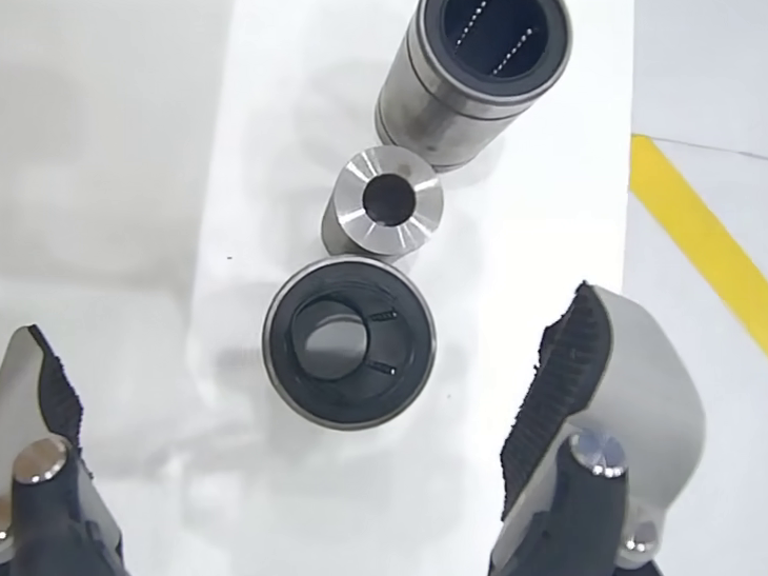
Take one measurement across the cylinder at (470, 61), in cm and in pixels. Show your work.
Physical span: about 4.6 cm
Opposite edges: (407, 28), (538, 96)
Span in pixels = sqrt((538 - 407)^2 + (96 - 28)^2) = 148 px
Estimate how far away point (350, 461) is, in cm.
21.1
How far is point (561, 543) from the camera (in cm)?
6.5
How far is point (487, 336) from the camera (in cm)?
21.7
